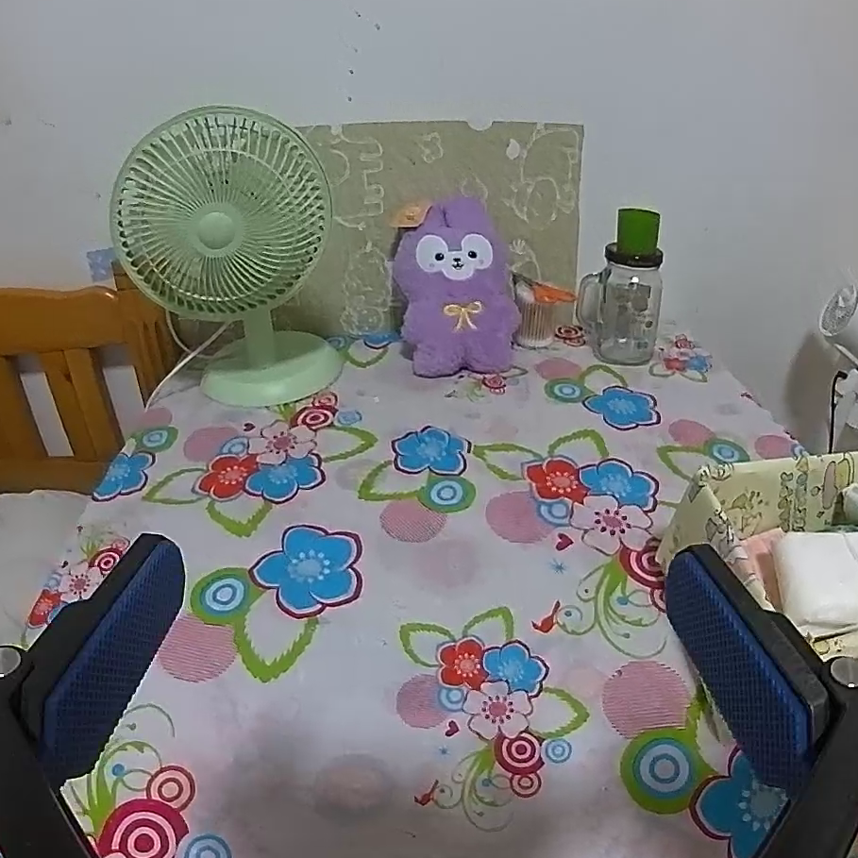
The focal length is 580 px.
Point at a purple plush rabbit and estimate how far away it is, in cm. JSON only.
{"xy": [449, 261], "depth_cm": 67.6}
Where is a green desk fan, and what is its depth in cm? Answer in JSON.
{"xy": [224, 197], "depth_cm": 49.0}
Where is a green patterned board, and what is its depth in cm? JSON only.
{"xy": [517, 167], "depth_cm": 72.5}
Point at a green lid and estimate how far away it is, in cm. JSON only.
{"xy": [638, 227], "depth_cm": 63.5}
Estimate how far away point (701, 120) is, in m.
0.703
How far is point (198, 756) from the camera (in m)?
0.268
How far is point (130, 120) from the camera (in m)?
0.643
